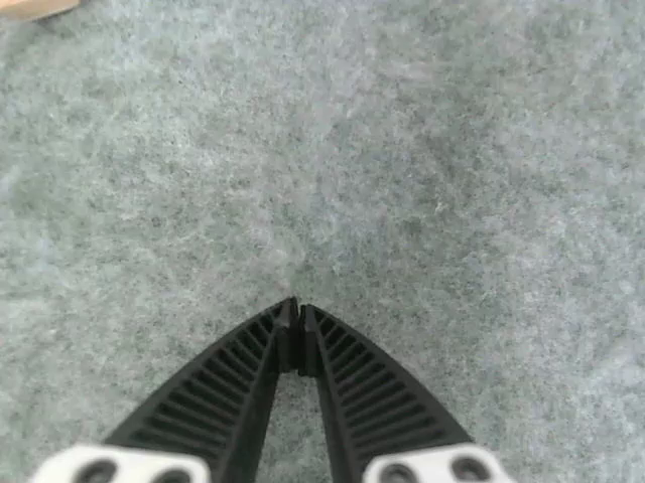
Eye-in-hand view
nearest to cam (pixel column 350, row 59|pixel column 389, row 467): Pixel column 389, row 467.
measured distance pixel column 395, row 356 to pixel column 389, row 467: 6.3 cm.
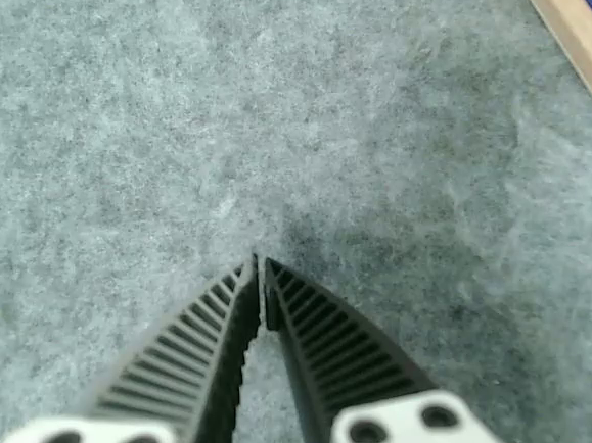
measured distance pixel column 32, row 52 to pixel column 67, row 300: 8.6 cm.
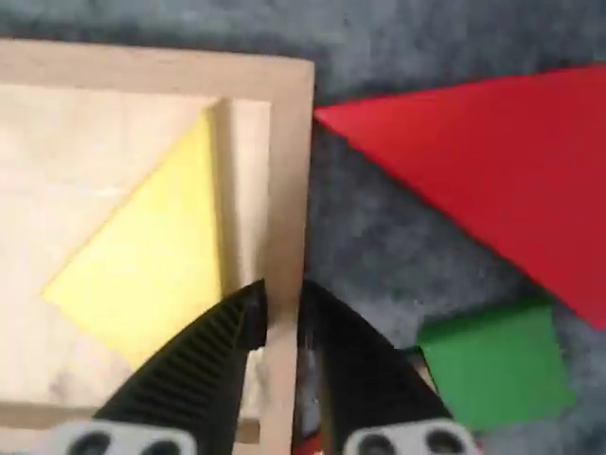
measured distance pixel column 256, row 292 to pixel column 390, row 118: 5.5 cm.
